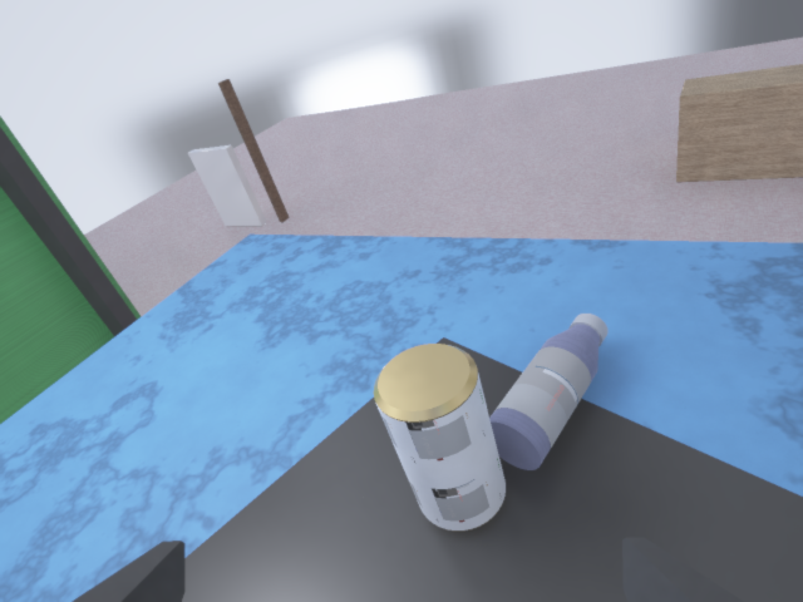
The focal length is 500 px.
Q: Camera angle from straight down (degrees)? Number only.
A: 57
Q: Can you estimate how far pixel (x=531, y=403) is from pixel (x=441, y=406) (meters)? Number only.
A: 0.109
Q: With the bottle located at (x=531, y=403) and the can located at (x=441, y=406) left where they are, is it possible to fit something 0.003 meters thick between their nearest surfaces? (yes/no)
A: Yes.
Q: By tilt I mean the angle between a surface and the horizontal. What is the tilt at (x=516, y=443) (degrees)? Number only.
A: 90
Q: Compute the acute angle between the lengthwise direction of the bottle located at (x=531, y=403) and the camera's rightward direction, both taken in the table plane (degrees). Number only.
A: 51
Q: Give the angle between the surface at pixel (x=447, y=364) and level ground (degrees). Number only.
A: 0
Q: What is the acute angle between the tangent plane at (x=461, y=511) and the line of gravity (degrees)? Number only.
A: 0
